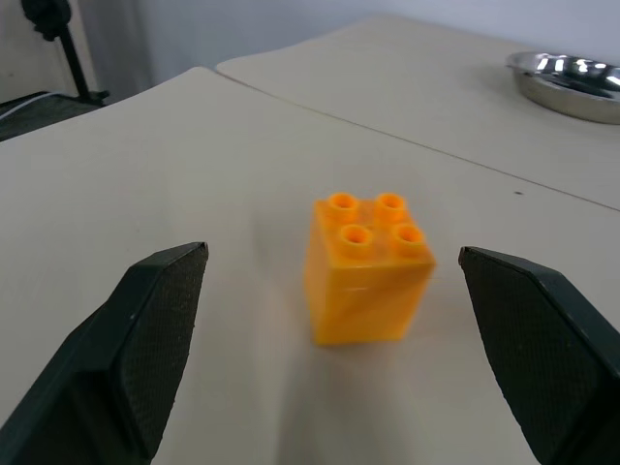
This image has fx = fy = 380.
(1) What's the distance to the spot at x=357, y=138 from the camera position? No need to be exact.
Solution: ~26 cm.
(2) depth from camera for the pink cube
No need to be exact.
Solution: Can't see any pink cube.
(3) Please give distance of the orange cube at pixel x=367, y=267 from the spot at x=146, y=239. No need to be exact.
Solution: ~10 cm.
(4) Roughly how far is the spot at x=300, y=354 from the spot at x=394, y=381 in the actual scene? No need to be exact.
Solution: ~3 cm.
